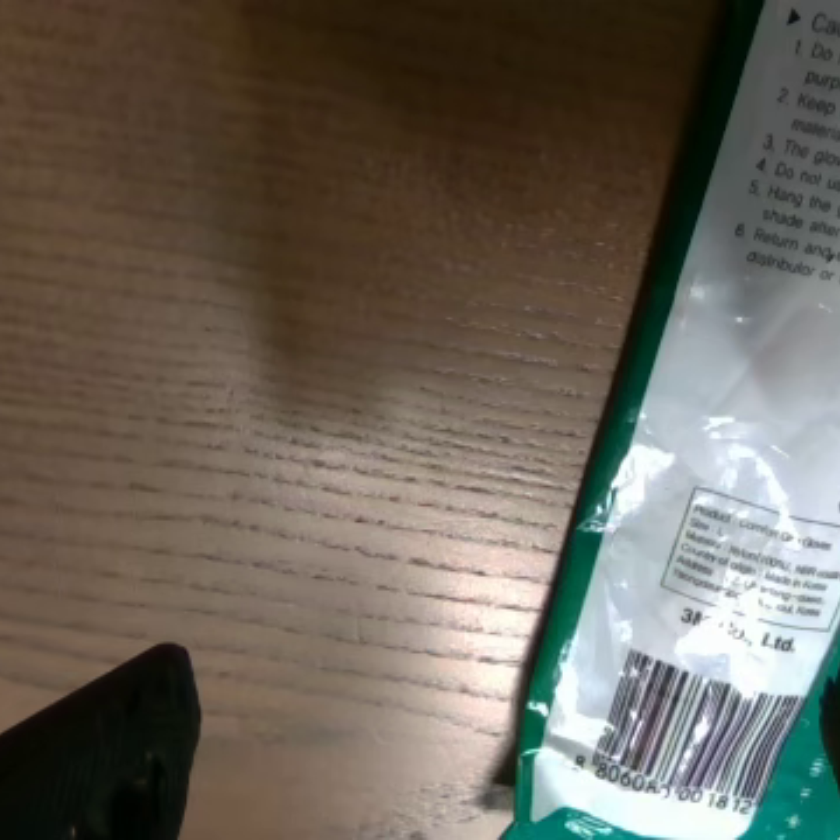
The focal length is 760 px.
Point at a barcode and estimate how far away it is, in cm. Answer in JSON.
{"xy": [696, 736], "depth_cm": 15.2}
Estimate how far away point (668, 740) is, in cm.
15.3
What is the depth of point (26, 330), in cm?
13.3
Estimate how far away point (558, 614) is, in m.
0.15
